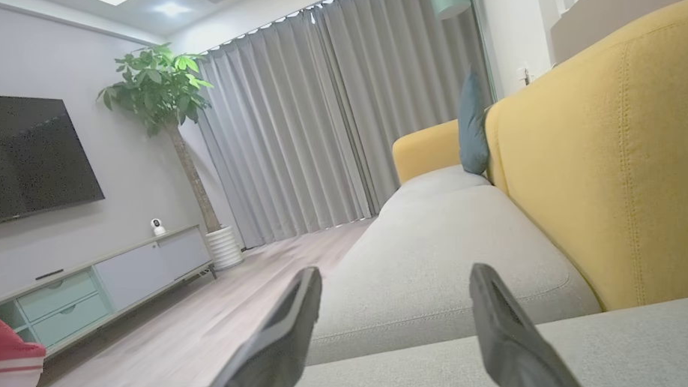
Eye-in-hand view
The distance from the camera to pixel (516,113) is 104.1cm.
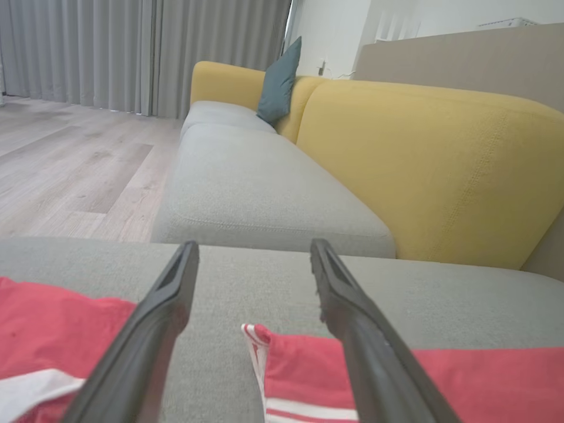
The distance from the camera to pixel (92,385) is 5.1cm.
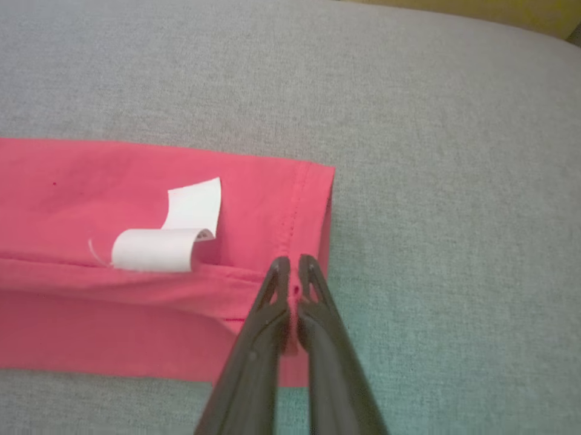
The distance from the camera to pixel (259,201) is 13.8cm.
